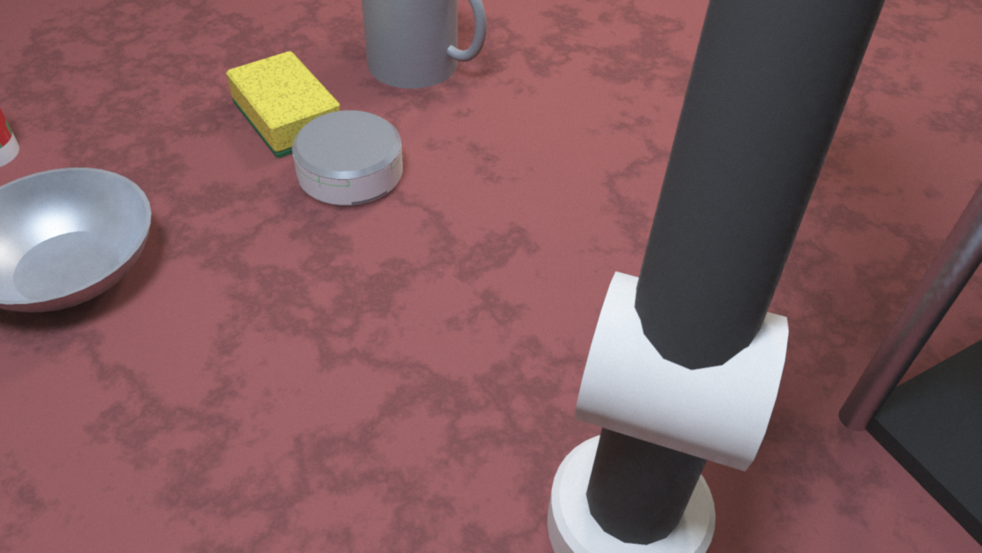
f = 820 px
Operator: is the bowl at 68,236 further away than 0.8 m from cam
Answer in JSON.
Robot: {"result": false}
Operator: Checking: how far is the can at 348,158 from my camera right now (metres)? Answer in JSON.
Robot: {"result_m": 0.625}
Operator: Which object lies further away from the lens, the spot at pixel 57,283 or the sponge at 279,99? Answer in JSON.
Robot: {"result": "sponge at 279,99"}
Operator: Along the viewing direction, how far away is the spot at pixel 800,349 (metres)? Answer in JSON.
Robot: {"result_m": 0.558}
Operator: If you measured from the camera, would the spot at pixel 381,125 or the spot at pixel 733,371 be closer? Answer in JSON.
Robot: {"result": "spot at pixel 733,371"}
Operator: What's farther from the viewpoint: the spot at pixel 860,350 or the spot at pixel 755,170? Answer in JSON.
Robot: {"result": "spot at pixel 860,350"}
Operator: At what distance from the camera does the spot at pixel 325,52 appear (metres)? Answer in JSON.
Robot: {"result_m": 0.786}
